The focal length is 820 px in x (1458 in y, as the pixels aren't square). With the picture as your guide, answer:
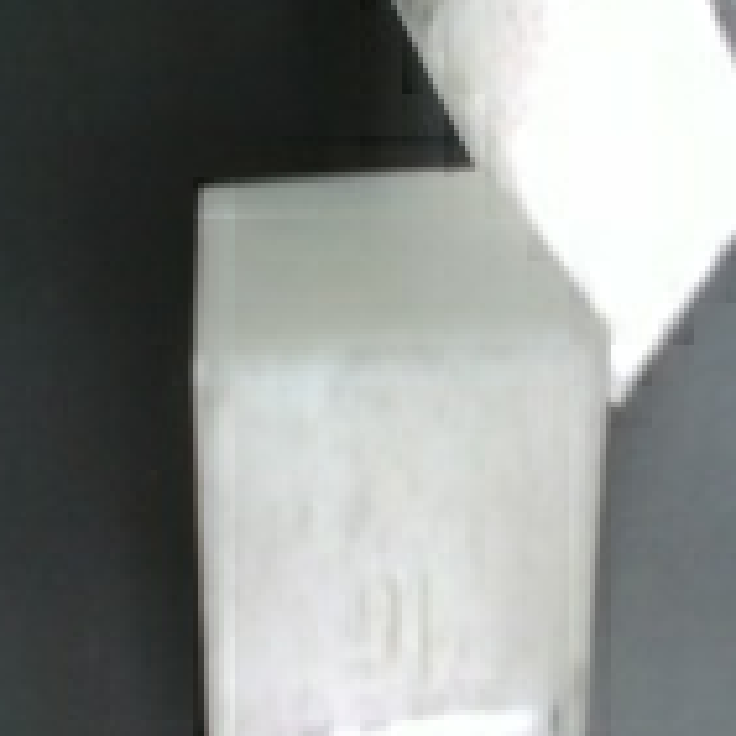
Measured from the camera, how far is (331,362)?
0.063 metres

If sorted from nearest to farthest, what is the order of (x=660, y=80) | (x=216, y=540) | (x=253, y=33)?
(x=216, y=540)
(x=660, y=80)
(x=253, y=33)

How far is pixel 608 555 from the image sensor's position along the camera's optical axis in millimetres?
129

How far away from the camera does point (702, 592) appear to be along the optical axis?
132mm

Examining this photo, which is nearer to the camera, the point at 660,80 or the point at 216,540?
the point at 216,540

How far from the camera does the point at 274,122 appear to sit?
11.1 cm

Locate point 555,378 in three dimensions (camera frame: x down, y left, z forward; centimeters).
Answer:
(0.0, -1.5, 6.5)

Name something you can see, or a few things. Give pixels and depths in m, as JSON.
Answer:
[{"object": "leg", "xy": [404, 535], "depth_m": 0.066}]

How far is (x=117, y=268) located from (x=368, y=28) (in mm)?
39

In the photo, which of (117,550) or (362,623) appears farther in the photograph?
(117,550)

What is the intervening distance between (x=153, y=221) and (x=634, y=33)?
0.063 meters

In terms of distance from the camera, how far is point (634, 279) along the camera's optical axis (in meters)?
0.089

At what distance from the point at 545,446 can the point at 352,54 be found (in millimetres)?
54

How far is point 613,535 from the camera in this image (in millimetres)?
128

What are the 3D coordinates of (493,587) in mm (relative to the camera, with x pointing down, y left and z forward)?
(10, -10, 68)

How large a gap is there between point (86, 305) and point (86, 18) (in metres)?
0.022

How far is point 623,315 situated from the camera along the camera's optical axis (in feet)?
0.296

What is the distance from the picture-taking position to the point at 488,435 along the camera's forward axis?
0.065m
